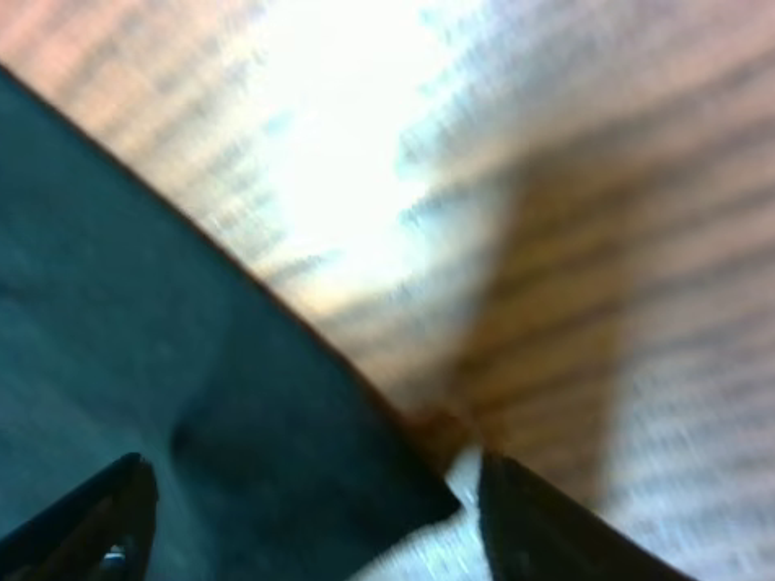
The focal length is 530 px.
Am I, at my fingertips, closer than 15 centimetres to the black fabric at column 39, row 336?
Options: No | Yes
Yes

